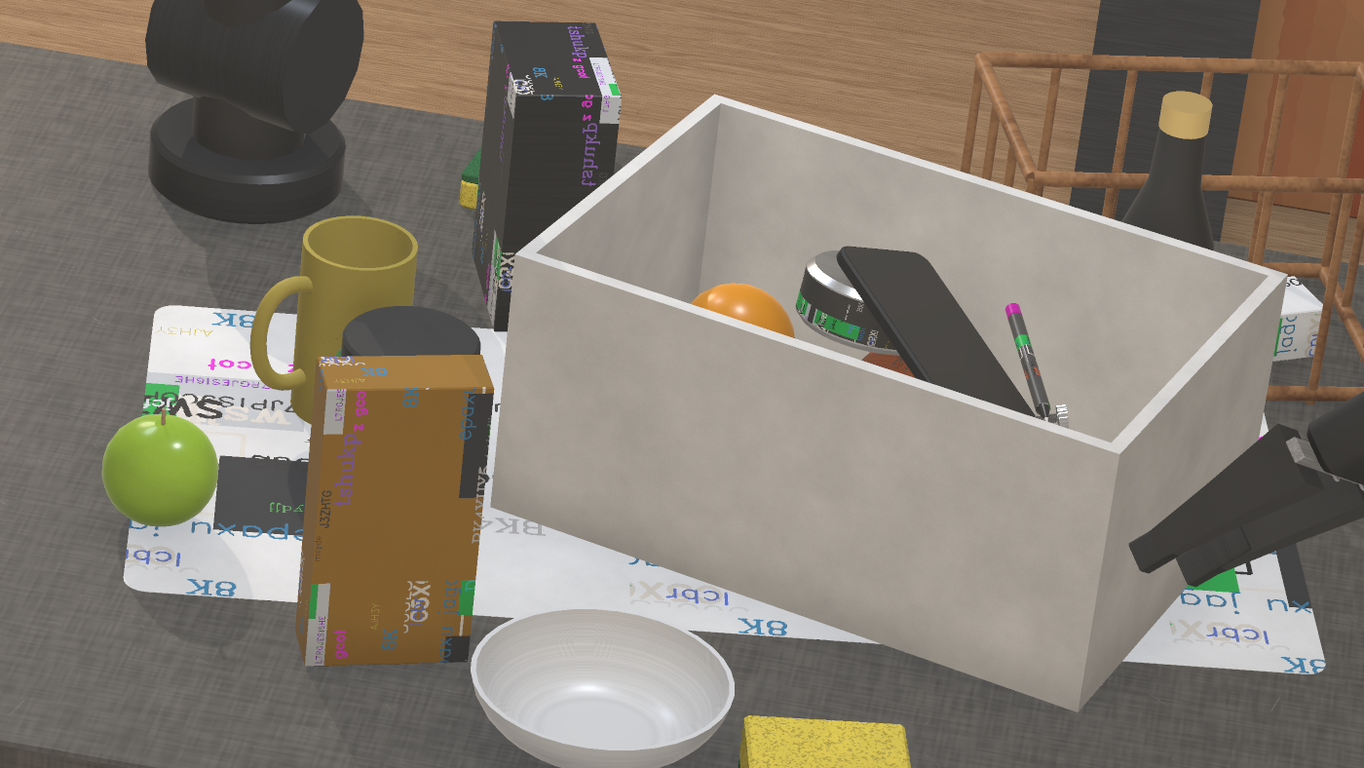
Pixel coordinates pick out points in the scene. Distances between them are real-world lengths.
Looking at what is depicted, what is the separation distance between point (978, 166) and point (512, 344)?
2.077 m

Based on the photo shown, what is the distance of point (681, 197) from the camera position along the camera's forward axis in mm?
3306

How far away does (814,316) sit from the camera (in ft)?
10.480

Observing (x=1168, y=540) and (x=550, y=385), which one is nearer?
(x=1168, y=540)

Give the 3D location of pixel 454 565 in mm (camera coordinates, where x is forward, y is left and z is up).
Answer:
(3017, 127, -101)

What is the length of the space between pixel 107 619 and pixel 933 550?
469mm

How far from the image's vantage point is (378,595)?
3016 mm

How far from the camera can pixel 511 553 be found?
315.9cm

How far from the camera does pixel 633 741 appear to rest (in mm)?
2991

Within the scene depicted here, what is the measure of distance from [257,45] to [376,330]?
0.320 m

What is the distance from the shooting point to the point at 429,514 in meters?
2.996

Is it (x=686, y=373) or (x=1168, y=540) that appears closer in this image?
(x=1168, y=540)

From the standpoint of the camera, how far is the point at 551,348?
3.135 metres

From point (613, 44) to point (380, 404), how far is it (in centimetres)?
240.4

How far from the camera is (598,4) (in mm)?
5408

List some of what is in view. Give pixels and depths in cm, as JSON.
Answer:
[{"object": "pen", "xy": [1028, 361], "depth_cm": 315.7}, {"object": "bowl", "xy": [601, 687], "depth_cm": 303.2}]

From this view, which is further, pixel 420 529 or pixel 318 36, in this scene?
pixel 318 36

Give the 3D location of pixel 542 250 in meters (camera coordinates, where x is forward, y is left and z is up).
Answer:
(3.131, 0.081, 0.077)
